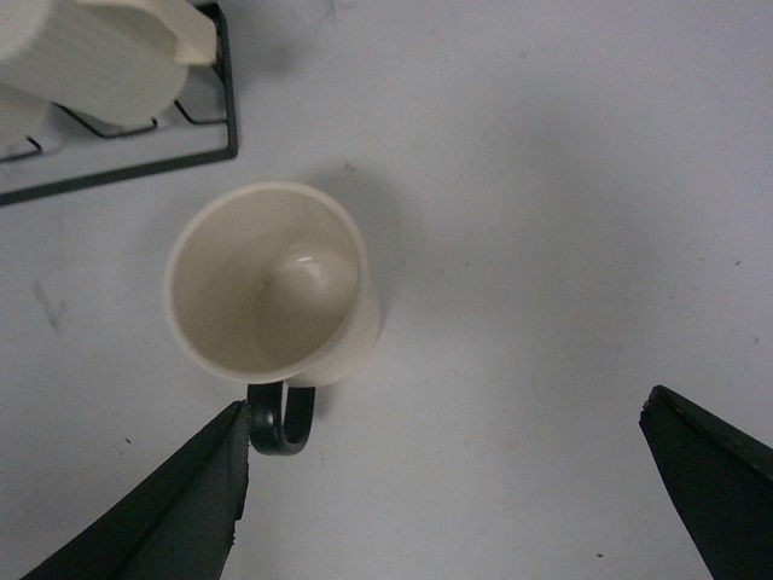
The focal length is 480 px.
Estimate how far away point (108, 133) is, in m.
0.33
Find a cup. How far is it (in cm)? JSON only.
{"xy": [272, 301], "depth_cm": 29.7}
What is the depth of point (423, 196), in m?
0.31
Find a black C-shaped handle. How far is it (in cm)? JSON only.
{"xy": [272, 438], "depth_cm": 21.4}
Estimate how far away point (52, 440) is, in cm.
28.6
